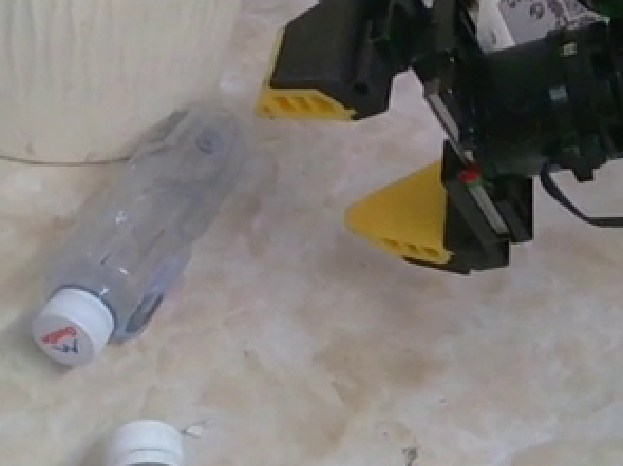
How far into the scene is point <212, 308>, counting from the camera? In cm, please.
44.3

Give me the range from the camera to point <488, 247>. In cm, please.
38.1

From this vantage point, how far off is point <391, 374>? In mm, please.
435

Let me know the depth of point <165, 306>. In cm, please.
43.8

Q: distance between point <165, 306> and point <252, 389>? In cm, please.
6.6

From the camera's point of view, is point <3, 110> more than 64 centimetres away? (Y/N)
N

